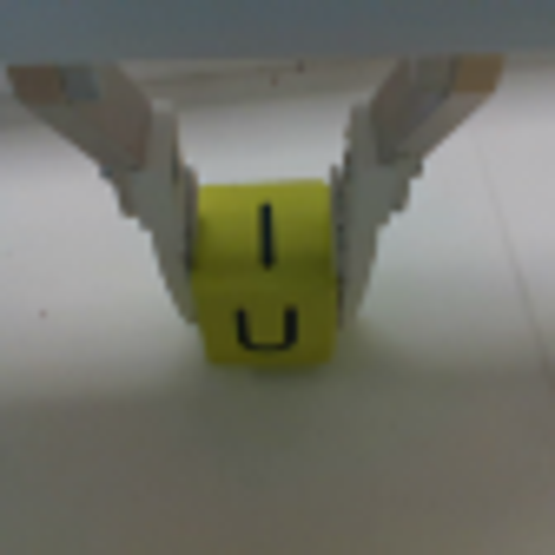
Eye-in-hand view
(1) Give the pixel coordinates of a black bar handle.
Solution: not found
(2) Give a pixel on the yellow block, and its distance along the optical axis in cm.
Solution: (267, 294), 17.5 centimetres
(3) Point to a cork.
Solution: not in the image
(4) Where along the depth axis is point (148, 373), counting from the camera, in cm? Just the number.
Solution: 19.3
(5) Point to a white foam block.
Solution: not in this picture
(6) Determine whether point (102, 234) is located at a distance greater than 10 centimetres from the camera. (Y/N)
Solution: Y
